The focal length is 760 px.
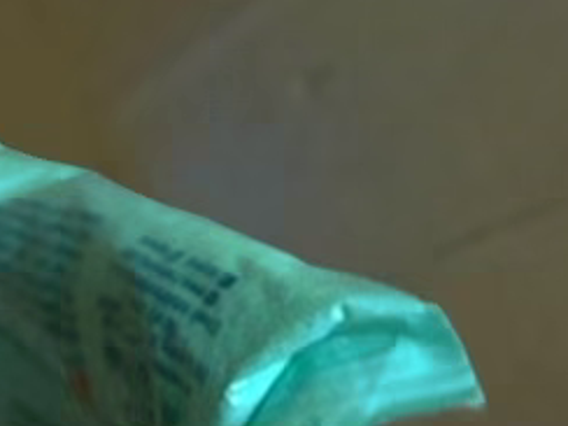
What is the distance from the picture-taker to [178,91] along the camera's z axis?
1.156 ft

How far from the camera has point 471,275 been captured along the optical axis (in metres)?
0.344

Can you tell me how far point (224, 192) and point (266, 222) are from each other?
0.025 metres

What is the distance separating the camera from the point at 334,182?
346 millimetres

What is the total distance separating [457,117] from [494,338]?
0.344ft

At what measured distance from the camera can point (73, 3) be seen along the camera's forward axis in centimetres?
35.1

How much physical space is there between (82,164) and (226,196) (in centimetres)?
8.0

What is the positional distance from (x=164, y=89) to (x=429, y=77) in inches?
4.77

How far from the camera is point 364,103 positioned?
328 millimetres

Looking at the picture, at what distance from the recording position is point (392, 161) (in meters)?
0.334

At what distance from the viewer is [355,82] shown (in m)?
0.325

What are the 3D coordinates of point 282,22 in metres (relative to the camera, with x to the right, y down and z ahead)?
(-0.002, -0.081, 0.325)

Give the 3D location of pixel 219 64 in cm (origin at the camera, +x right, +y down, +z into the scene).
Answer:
(-3.0, -6.7, 34.0)

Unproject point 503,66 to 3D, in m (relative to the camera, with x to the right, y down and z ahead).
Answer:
(0.084, -0.057, 0.305)

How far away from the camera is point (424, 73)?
0.315 m

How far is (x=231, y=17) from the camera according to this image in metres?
0.331

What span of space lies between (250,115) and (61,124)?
0.104 metres

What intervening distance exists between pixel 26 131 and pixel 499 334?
0.834 feet
